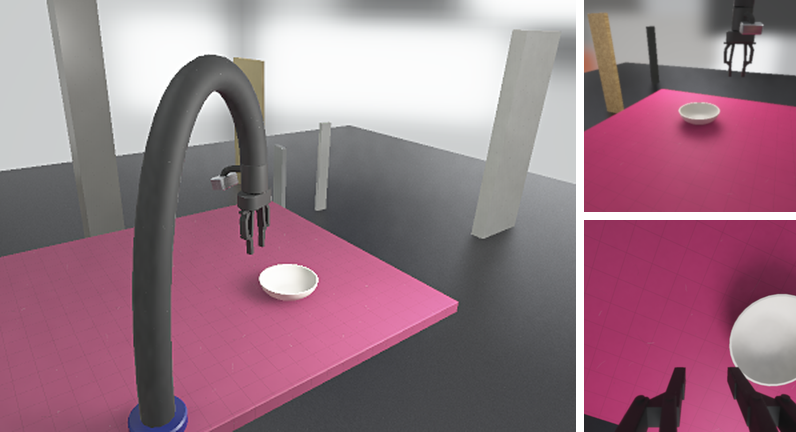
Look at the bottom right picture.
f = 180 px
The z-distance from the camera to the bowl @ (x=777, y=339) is 28.9 centimeters.
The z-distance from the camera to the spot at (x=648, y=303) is 28.1 centimeters.
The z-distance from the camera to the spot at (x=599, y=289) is 27.6 centimeters.
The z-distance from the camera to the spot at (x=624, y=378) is 30.8 centimeters.
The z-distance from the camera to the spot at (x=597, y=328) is 28.9 centimeters.
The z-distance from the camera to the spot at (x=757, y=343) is 29.0 centimeters.
